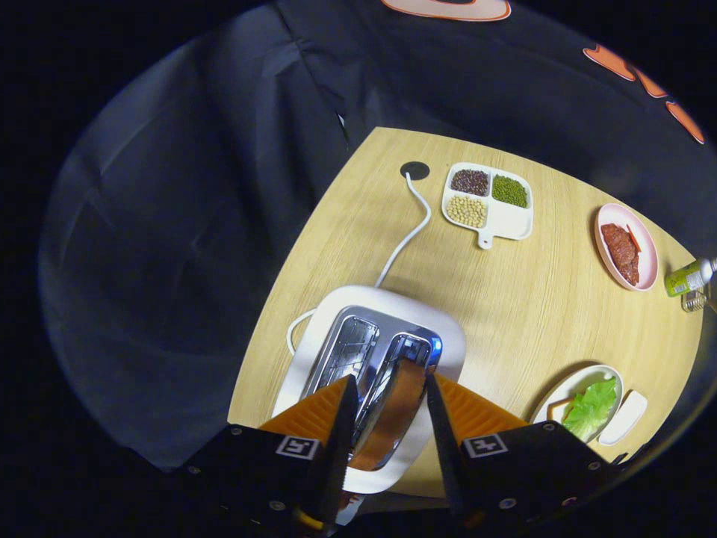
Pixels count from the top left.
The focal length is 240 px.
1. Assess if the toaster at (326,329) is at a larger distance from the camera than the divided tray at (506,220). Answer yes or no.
no
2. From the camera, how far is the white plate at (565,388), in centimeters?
Depth: 21.7 cm.
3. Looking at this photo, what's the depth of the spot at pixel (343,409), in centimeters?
Its depth is about 10.2 cm.
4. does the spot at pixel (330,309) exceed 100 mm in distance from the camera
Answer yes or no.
yes
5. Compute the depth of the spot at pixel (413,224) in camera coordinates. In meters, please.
Its depth is about 0.391 m.
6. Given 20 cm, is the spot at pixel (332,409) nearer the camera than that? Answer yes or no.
yes
